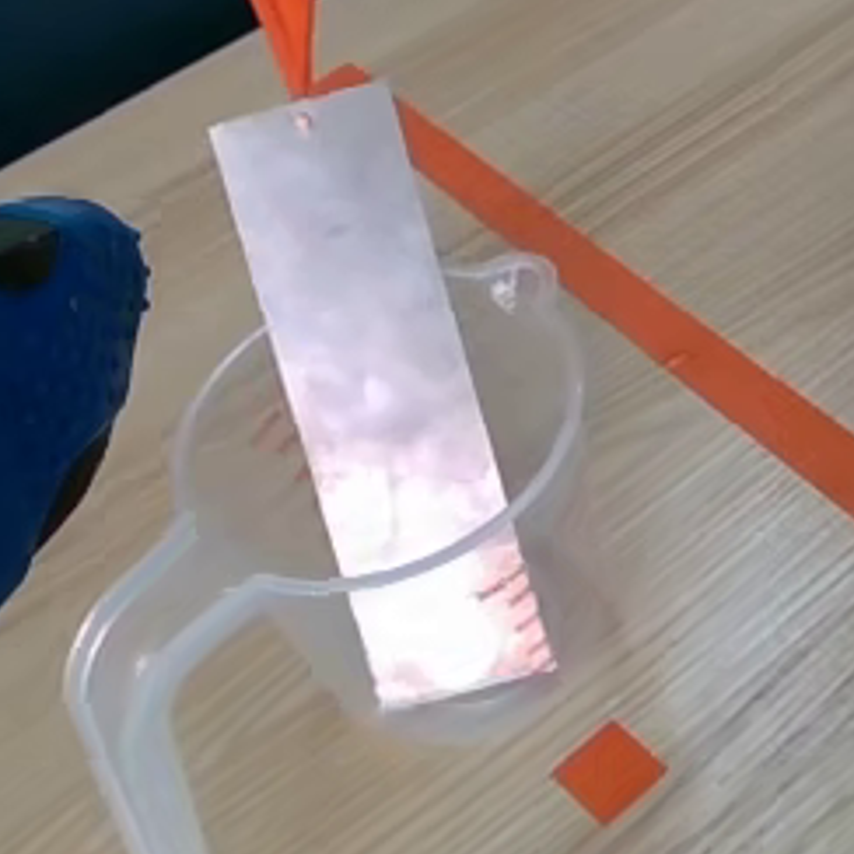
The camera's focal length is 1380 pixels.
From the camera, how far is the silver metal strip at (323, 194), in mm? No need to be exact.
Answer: ~326 millimetres
